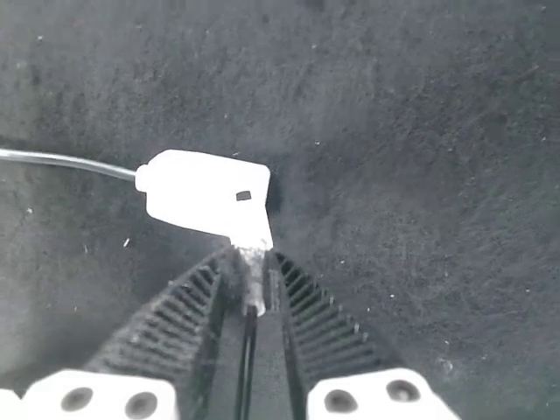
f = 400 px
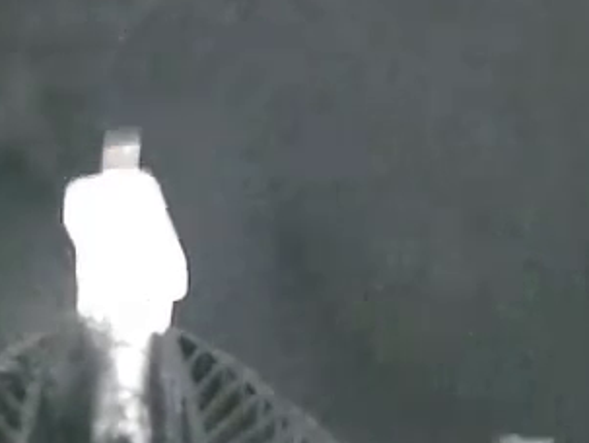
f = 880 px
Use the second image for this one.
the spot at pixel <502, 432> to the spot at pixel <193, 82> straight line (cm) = 11
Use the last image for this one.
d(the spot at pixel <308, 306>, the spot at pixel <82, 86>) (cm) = 7
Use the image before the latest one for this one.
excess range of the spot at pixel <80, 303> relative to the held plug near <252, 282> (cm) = 8
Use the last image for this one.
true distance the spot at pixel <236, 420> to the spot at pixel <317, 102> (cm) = 12
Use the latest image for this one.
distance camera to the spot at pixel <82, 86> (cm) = 20
